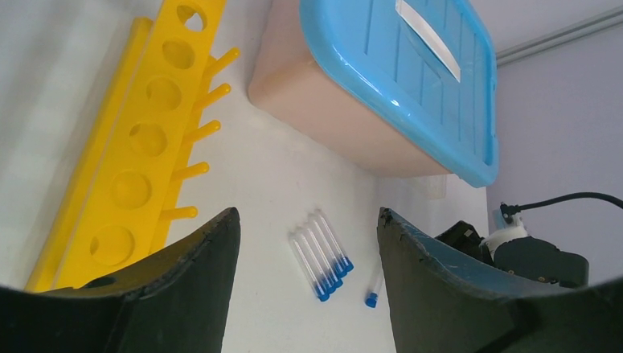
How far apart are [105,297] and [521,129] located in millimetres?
954

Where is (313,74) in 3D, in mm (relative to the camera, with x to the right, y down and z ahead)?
(2, -85, 286)

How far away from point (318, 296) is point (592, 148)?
0.694 meters

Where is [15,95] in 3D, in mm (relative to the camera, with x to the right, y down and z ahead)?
(-205, -56, 237)

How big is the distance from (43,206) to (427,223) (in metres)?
0.526

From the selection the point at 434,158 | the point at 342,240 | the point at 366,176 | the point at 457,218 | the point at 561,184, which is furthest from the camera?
the point at 561,184

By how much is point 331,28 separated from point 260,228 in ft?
0.683

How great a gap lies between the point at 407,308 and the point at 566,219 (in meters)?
0.807

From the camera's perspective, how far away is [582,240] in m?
0.696

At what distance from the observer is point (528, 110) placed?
82.6 centimetres

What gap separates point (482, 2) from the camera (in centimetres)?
72.1

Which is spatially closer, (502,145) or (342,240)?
(342,240)

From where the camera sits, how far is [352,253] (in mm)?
450

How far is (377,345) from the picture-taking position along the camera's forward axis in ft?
1.501

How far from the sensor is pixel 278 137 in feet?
1.293

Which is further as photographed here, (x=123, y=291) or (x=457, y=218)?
(x=457, y=218)

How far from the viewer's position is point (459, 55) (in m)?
0.415

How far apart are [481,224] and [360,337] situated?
45.5 centimetres

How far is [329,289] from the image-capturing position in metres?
0.405

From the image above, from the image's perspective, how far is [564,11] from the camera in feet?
2.404

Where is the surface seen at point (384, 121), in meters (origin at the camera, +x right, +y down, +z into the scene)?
(0.070, -0.053, 0.330)

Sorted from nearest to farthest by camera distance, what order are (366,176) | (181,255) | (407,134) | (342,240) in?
(181,255) → (407,134) → (342,240) → (366,176)
